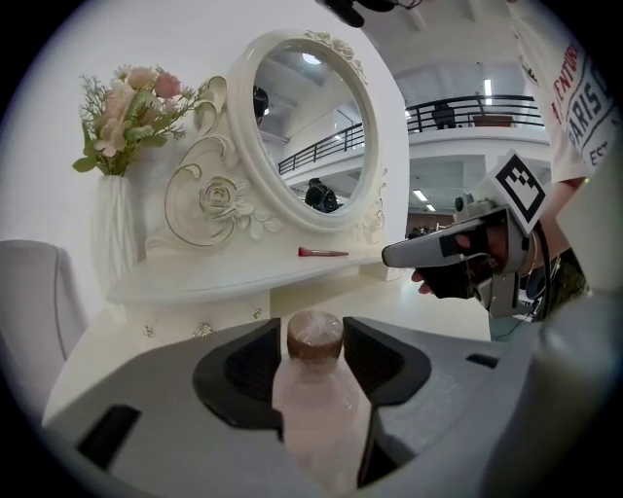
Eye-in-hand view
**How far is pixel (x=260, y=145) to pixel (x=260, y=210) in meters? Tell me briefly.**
Best guess: 0.121 metres.

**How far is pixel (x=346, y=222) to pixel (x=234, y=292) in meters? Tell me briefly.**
Best guess: 0.353 metres.

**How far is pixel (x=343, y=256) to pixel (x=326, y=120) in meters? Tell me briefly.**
Best guess: 4.861 metres.

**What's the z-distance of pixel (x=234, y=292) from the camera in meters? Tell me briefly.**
About 0.143 metres from the camera.

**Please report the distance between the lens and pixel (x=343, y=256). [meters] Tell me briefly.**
Roughly 0.333 metres from the viewpoint.

